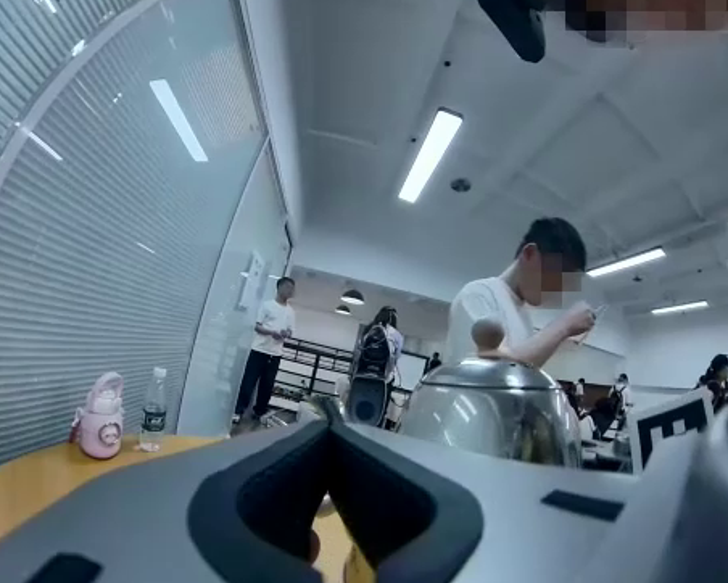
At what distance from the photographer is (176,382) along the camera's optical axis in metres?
0.945

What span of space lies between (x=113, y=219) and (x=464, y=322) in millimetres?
1032

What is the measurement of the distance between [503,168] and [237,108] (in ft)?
10.338

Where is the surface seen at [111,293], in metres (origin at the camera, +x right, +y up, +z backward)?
(-0.756, 0.005, -0.507)

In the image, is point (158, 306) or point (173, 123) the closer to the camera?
point (173, 123)

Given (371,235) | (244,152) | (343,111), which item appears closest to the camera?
(244,152)

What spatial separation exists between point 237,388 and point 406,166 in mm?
3314

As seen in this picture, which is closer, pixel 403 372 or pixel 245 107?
pixel 245 107

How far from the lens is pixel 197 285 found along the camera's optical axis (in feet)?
3.384

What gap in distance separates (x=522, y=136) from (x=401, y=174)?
62.00 inches

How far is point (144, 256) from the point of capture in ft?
2.071

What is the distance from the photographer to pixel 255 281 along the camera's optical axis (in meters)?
1.919

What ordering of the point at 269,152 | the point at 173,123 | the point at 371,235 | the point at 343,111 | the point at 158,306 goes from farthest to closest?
1. the point at 371,235
2. the point at 343,111
3. the point at 269,152
4. the point at 158,306
5. the point at 173,123

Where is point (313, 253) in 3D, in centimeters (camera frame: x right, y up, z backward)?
(-74.5, 57.1, -354.3)

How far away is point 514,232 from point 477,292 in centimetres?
422.1

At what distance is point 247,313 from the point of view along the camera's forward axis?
190.4 centimetres

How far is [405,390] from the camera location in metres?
2.564

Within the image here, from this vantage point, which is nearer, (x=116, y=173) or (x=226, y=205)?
(x=116, y=173)

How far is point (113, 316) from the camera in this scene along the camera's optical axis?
523mm

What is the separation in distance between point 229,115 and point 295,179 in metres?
1.538

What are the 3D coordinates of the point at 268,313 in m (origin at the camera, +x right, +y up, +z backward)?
(-1.041, -0.233, -2.504)

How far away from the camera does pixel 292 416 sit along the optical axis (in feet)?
9.838

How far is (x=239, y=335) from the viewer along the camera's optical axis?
1798mm
